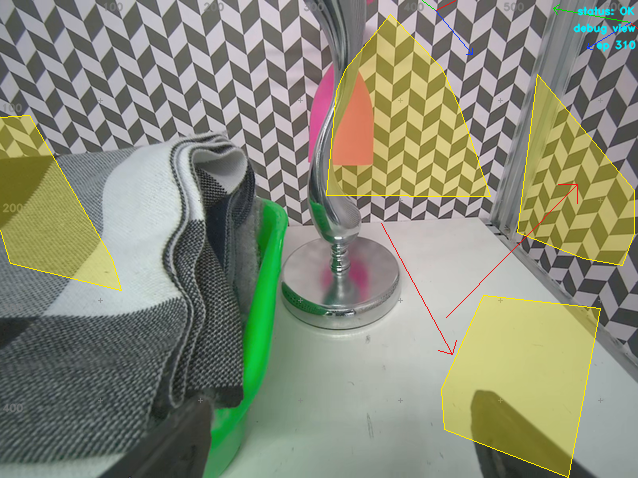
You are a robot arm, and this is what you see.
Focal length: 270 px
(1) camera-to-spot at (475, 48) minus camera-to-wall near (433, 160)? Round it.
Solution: Around -3 inches, I think.
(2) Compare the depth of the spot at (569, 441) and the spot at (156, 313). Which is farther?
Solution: Looks like the spot at (569, 441).
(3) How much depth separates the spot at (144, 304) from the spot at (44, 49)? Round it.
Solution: By about 9 inches.
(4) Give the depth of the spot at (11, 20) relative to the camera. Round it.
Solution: 13 inches or so.
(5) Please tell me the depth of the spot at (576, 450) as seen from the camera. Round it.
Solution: It's about 7 inches away.
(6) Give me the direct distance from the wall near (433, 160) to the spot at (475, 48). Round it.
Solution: My estimate is 6 inches.
